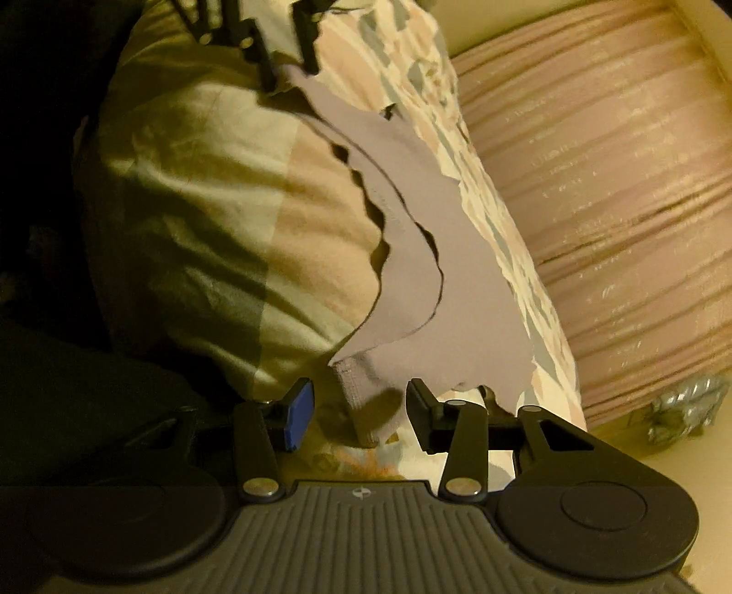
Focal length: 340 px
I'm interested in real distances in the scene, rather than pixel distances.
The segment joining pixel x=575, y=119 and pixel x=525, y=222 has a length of 77 centimetres.
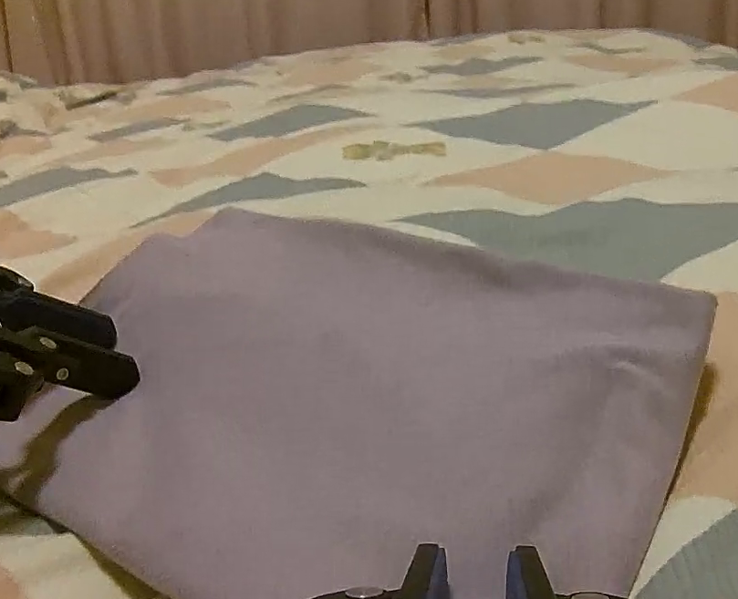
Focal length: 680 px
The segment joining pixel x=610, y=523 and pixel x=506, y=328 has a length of 9 centimetres.
